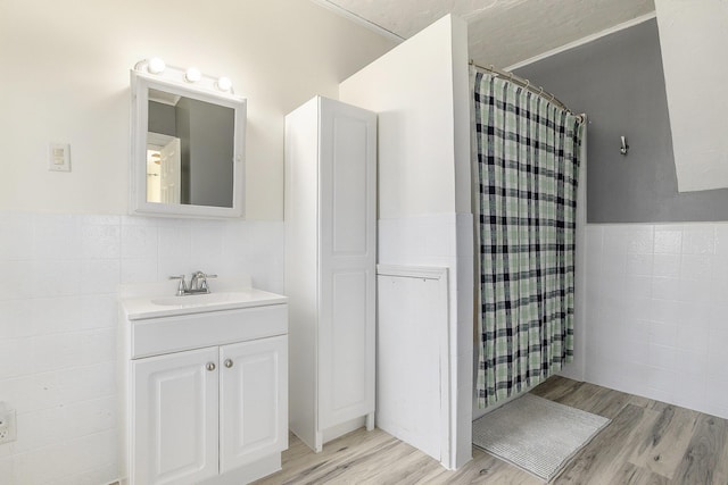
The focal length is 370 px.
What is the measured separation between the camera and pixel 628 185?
103 inches

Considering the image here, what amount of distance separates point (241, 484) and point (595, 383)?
2.50 m

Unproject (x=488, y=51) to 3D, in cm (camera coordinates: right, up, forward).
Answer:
(98, 151, 296)

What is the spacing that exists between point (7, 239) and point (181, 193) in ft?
2.12

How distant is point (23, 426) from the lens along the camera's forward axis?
1481 millimetres

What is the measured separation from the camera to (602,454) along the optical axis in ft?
6.13

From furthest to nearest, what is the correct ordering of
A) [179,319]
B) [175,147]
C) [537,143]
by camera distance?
[537,143], [175,147], [179,319]

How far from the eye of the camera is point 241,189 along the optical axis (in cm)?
194

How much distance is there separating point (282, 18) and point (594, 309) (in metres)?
2.89

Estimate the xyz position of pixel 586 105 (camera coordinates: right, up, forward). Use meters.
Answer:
(1.66, 1.03, 2.79)

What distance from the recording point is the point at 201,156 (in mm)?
1849

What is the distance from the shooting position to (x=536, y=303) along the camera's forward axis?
7.32 ft

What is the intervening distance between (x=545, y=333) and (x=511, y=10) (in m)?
2.08

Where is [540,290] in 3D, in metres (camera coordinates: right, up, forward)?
(1.08, -0.29, 2.29)

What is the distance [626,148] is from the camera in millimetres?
2596

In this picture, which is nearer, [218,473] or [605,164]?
[218,473]

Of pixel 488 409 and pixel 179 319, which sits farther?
pixel 488 409

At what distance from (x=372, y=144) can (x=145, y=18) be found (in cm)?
123

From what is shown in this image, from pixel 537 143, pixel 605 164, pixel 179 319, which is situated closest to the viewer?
pixel 179 319

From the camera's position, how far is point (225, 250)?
6.49ft

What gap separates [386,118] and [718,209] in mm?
2070

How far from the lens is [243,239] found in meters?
2.04

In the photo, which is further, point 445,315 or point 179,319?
point 445,315
